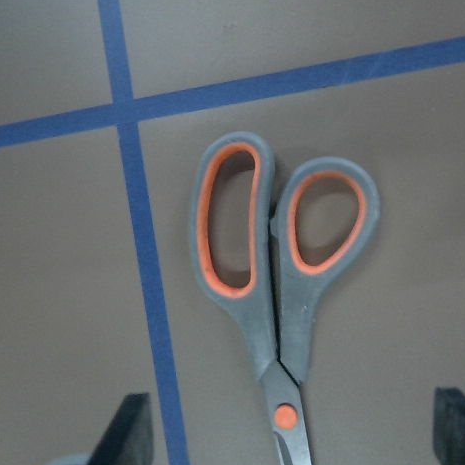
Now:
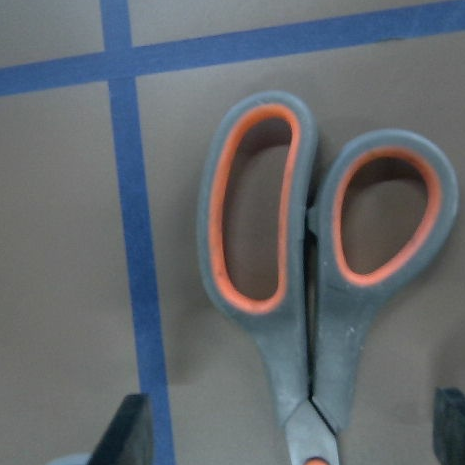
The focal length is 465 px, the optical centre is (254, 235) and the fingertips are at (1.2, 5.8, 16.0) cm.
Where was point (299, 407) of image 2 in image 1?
[270, 366]
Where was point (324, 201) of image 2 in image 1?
[281, 213]
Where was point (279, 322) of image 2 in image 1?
[252, 304]
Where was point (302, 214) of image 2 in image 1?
[265, 223]
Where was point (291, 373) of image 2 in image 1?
[263, 341]
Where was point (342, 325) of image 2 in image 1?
[298, 304]
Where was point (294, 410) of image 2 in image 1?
[267, 368]
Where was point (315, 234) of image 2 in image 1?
[276, 237]
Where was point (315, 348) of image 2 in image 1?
[279, 322]
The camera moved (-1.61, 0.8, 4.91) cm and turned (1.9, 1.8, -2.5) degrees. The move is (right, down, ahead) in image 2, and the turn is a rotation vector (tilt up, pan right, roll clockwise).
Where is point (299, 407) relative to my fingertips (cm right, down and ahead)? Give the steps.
Match in image 1: (270, 366)
Lens distortion: small
Corrected for the turn = (270, 366) rotated by (-1.9, -1.8, 2.5) degrees = (249, 383)
Parallax in x = 249 - 299 = -50 px
Pixels from centre = 249 - 254 = -5 px
Depth = (focal length * move right - pixels from centre * move ahead) / parallax = (465 * (-1.61) - (-5) * 4.91) / (-50) = (-748.65 - (-24.55)) / (-50) = -724.1 / (-50) = 14.5 cm
Right of the camera = (x - centre x) * depth / focal length = (299 - 254) * 14.5 / 465 = 1.4 cm
Down from the camera = (y - centre y) * depth / focal length = (407 - 235) * 14.5 / 465 = 5.4 cm
From the fingertips = (right, down, depth) - fingertips = (1.4, 5.4, 14.5) - (1.2, 5.8, 16.0) = (0.2, -0.4, -1.5) cm
Between the fingers? yes
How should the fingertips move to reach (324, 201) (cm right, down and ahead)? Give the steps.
Match in image 1: (281, 213)
Lens distortion: small
Corrected for the turn = (281, 213) rotated by (-1.9, -1.8, 2.5) degrees = (267, 229)
Parallax in x = 267 - 324 = -57 px
Pixels from centre = 267 - 254 = 13 px
Depth = (focal length * move right - pixels from centre * move ahead) / parallax = (465 * (-1.61) - 13 * 4.91) / (-57) = (-748.65 - 63.83) / (-57) = -812.48 / (-57) = 14.3 cm
Right of the camera = (x - centre x) * depth / focal length = (324 - 254) * 14.3 / 465 = 2.2 cm
Down from the camera = (y - centre y) * depth / focal length = (201 - 235) * 14.3 / 465 = -1.0 cm
From the fingertips = (right, down, depth) - fingertips = (2.2, -1.0, 14.3) - (1.2, 5.8, 16.0) = (1.0, -6.8, -1.7) cm
Between the fingers? no
